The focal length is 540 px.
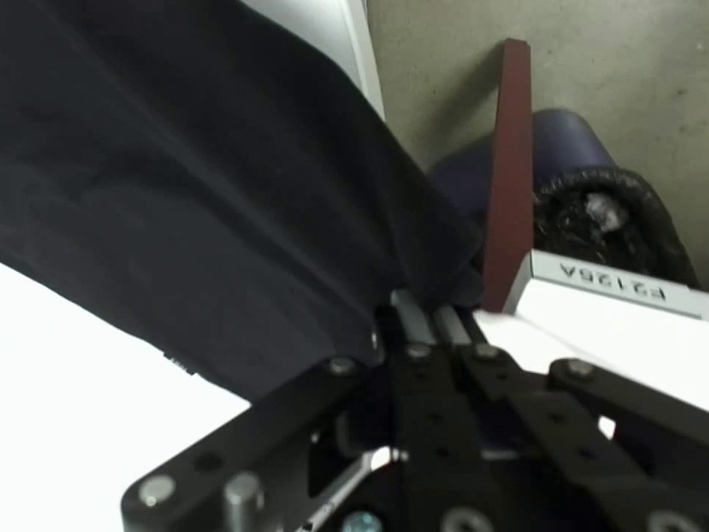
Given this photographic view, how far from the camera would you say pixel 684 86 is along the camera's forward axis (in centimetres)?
92.0

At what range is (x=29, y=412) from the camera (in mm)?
469

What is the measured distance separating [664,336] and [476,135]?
81.6 centimetres

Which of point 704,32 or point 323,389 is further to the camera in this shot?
point 704,32

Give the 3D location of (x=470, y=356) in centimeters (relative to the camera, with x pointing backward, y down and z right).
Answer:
(-13.0, 2.1, 2.7)

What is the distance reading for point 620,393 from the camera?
11.8 centimetres

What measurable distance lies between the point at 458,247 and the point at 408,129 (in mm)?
925

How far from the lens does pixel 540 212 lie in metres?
0.638

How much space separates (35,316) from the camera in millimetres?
392

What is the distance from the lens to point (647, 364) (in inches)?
10.94

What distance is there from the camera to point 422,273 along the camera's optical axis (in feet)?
0.548

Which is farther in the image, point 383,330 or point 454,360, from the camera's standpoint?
point 383,330

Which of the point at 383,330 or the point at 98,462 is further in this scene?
the point at 98,462

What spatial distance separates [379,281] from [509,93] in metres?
0.639

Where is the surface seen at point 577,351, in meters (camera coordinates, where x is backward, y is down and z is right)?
(-0.279, 0.043, 0.111)

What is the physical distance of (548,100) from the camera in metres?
0.973

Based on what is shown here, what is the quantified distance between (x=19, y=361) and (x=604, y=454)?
1.521ft

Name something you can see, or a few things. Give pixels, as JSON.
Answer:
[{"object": "shirt", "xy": [141, 169]}]
